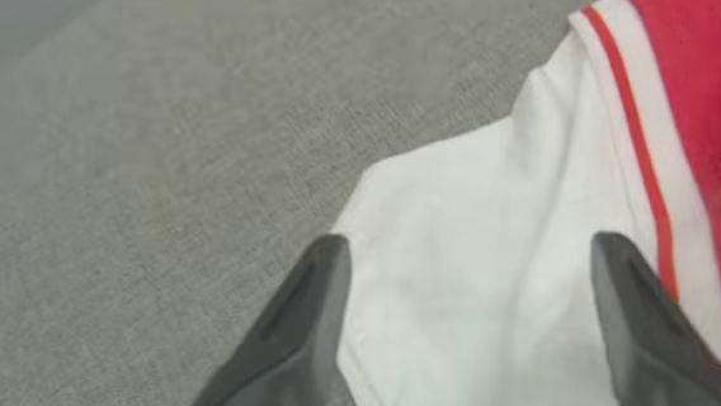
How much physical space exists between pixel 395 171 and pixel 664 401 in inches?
4.57

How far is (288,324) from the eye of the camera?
8.6cm

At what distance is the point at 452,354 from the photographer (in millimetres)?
154

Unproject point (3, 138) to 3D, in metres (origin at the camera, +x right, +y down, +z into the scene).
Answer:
(-0.136, -0.025, 0.256)

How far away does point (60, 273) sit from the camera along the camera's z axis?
211 mm

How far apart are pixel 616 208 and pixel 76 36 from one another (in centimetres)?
23.1

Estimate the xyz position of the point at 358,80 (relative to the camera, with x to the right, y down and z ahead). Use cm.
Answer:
(0.0, -4.0, 20.4)

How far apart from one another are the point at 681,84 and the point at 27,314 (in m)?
0.208

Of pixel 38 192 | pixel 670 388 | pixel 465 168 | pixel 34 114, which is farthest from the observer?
pixel 34 114

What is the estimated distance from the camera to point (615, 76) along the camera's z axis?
0.164 metres

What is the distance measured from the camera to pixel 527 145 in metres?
0.170

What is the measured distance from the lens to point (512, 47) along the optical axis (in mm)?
190

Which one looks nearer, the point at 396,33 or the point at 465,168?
the point at 465,168

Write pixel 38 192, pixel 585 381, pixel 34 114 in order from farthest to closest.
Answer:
pixel 34 114 > pixel 38 192 > pixel 585 381

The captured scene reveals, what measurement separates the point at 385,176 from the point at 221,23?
106 mm

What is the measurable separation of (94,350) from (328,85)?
0.355 ft

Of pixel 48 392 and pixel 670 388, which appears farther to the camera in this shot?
pixel 48 392

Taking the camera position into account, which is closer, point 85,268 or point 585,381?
point 585,381

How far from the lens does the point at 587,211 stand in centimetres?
15.4

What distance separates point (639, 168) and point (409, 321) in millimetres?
72

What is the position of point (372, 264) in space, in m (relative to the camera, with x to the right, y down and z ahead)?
(0.004, 0.017, 0.169)

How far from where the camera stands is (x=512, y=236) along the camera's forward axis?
0.528ft

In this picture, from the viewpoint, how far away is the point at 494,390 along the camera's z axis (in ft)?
0.485
